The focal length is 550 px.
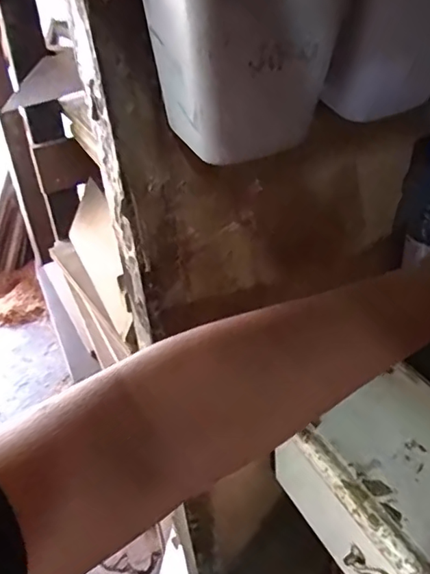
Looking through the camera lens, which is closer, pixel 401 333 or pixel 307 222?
pixel 401 333

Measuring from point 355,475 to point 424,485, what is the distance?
0.057m

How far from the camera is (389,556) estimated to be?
0.419 metres

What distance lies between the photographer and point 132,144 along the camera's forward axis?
0.402m

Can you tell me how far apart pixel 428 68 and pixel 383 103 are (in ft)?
0.128

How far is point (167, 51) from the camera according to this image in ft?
1.134

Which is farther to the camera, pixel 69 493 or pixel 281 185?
pixel 281 185

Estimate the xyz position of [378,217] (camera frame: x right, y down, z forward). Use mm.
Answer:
(167, -71, 556)

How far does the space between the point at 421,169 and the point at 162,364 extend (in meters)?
0.355

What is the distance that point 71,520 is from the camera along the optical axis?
10.77 inches

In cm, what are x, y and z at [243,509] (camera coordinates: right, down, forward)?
(3.6, 28.1, 69.0)

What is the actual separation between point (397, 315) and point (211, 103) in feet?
0.575

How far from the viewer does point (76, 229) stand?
38.18 inches

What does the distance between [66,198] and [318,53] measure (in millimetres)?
742

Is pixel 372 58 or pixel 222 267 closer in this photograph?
pixel 372 58

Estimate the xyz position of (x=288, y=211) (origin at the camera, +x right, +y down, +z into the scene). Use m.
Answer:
(0.068, -0.069, 0.502)

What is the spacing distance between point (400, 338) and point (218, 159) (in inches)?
6.56

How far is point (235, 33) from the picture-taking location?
296mm

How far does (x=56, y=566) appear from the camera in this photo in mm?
269

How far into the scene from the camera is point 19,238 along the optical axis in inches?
87.47

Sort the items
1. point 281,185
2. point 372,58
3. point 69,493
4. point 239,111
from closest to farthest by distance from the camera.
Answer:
1. point 69,493
2. point 239,111
3. point 372,58
4. point 281,185

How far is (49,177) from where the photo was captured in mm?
942

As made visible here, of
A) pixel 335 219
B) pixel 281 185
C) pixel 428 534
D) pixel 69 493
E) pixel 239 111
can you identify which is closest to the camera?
pixel 69 493
